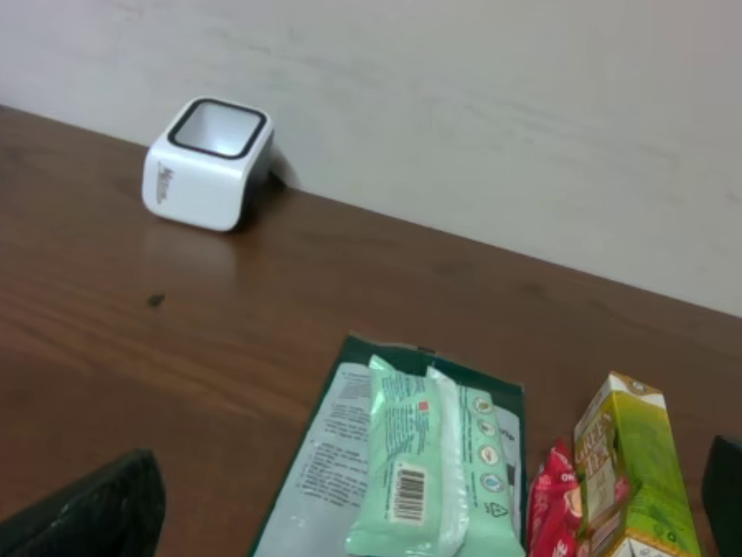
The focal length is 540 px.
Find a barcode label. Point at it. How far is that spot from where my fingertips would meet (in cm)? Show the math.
Where the fingertips would meet: pixel (422, 490), depth ≈ 9.5 cm
Barcode label: pixel (408, 485), depth ≈ 26.1 cm
Ahead = object depth − fingertip depth = 26.1 − 9.5 = 16.6 cm
Right of the fingertips ≈ -0.8 cm
Down from the fingertips ≈ 5.9 cm
Straight-line distance = √(ahead² + right² + down²) = √(16.6² + (-0.8)² + 5.9²) = 17.6 cm
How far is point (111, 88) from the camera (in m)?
0.590
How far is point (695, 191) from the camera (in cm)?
56.9
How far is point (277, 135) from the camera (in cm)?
59.4
